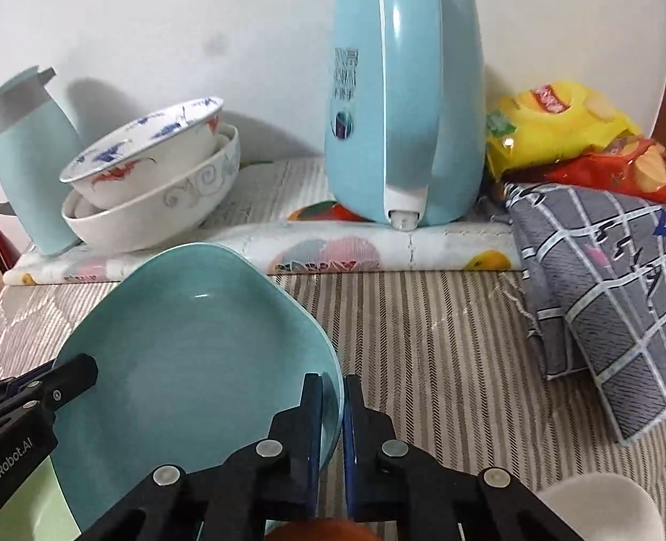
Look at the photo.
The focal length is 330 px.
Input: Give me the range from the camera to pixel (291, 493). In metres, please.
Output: 0.061 metres
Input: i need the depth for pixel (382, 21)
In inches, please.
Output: 6.2 inches
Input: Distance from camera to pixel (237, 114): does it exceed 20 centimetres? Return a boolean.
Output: true
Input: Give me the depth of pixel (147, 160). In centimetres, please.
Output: 21.7 centimetres
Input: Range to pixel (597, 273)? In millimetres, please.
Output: 150 millimetres
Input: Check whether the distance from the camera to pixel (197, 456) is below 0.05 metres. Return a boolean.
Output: false
